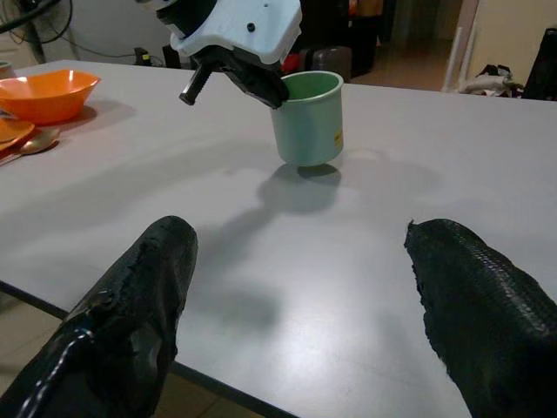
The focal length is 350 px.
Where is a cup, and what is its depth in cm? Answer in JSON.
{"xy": [308, 119], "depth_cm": 35.2}
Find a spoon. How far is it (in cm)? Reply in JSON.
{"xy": [45, 138], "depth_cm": 53.6}
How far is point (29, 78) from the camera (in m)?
0.683
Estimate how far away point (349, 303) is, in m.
0.256
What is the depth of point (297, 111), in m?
0.346
